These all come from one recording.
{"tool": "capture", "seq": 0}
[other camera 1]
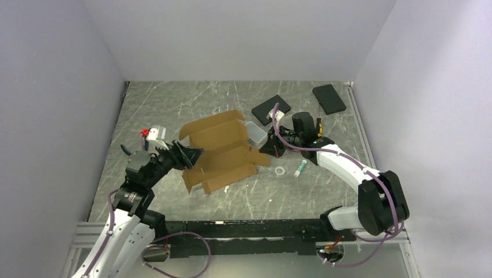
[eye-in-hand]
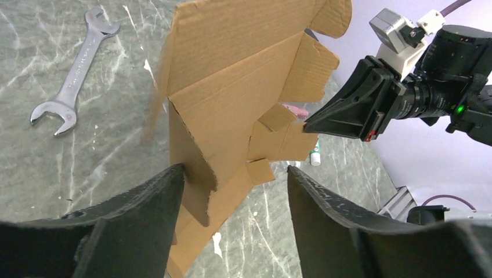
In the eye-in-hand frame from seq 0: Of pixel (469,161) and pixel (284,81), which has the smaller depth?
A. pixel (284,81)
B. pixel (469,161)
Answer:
A. pixel (284,81)
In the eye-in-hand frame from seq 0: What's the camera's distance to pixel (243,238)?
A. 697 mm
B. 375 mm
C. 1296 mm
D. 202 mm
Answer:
B. 375 mm
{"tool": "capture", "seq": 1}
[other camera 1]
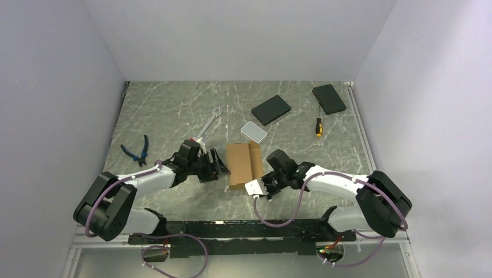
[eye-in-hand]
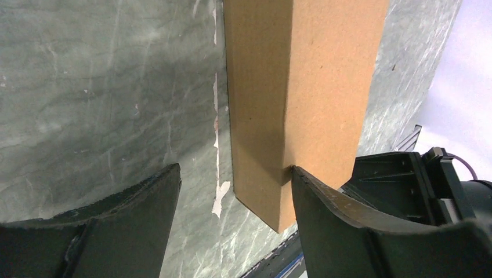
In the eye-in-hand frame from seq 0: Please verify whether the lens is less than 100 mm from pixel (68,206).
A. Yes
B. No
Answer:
B. No
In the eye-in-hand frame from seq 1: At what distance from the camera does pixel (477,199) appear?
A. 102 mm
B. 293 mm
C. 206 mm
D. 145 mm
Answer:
C. 206 mm
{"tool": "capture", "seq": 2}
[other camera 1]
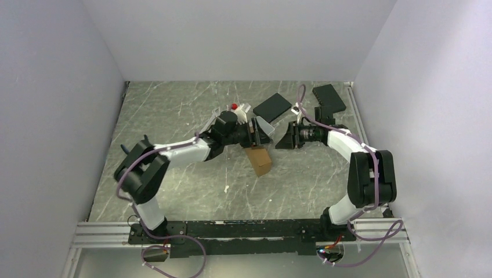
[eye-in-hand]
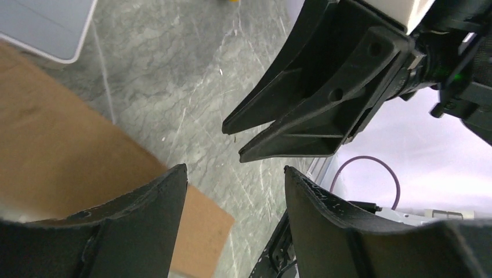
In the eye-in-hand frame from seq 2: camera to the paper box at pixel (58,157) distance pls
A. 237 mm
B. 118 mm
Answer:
B. 118 mm
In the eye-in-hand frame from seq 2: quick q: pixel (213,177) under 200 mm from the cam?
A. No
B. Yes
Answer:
A. No
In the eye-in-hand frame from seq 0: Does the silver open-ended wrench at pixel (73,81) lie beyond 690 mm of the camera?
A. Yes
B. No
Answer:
B. No
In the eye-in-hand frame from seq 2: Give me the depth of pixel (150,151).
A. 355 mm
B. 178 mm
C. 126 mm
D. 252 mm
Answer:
D. 252 mm
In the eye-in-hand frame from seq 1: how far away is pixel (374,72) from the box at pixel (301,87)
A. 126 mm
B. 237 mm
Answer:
B. 237 mm
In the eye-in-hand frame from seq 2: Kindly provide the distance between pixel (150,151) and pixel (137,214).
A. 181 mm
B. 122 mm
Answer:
A. 181 mm
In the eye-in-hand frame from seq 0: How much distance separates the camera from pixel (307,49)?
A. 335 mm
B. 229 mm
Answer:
B. 229 mm
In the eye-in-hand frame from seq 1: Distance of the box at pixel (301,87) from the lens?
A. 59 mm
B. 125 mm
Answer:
B. 125 mm
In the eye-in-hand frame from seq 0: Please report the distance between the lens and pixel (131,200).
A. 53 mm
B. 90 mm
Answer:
B. 90 mm
